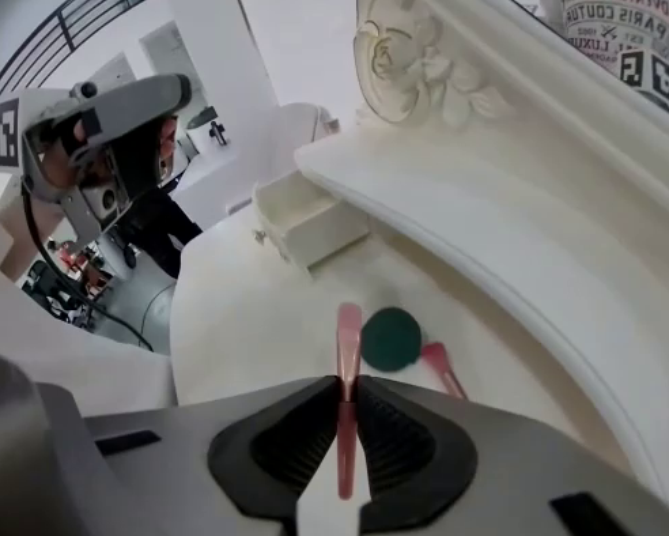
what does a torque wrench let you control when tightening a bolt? how much twisting force you apply
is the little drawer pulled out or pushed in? the little drawer is pulled out.
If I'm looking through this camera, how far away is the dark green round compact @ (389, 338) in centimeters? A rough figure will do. 17
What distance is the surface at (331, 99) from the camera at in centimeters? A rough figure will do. 41
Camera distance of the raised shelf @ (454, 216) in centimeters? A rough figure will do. 13
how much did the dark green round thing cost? can't tell from the photo
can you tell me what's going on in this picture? a gripper is holding a pink brush over a cream vanity-style table, with a dark green round item and another pink-headed brush lying on it and a second gripper device off to the left.
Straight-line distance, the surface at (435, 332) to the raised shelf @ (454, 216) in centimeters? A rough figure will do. 10
